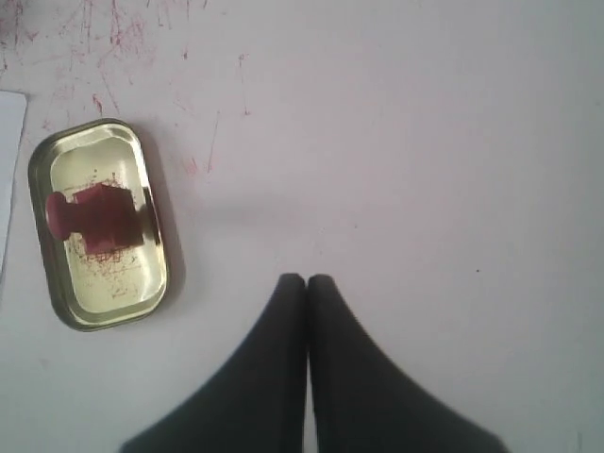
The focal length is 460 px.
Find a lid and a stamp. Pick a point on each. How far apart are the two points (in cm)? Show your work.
Lid: pixel (103, 296), depth: about 30.6 cm
Stamp: pixel (93, 215), depth: about 28.7 cm
Difference across the image: about 5.3 cm
Depth difference = 30.6 - 28.7 = 1.9 cm
Straight-line distance = sqrt(difference across the image^2 + depth difference^2) = sqrt(5.3^2 + 1.9^2) = 5.6 cm
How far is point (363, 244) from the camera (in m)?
0.277
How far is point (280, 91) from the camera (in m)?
0.297
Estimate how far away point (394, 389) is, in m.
0.072
